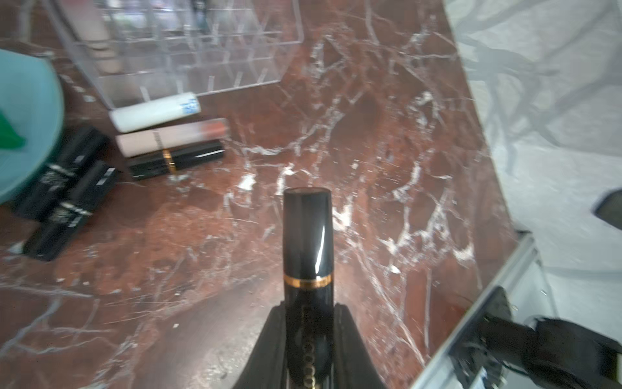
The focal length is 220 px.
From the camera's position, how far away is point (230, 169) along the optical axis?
0.24m

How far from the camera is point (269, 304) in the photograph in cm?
24.0

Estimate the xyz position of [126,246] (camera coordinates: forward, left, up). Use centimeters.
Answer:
(19.0, 16.0, -4.3)

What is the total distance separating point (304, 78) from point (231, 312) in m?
0.28

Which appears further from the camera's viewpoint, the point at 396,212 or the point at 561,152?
the point at 561,152

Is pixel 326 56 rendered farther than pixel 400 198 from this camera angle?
No

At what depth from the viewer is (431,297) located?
36.1cm

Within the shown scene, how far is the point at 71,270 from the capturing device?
17.3 centimetres

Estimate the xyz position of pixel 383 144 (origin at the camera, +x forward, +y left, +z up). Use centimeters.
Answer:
(35.3, -11.9, 7.4)

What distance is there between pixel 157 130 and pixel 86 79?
7.1cm

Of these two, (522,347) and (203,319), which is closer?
(203,319)

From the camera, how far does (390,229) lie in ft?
1.11

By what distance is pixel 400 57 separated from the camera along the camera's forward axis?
15.80 inches

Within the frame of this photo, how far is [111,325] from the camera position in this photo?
179 mm

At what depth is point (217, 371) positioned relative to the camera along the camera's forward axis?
210 mm

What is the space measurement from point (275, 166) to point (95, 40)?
0.570 ft

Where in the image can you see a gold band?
(309, 283)

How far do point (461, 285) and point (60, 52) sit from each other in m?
0.60
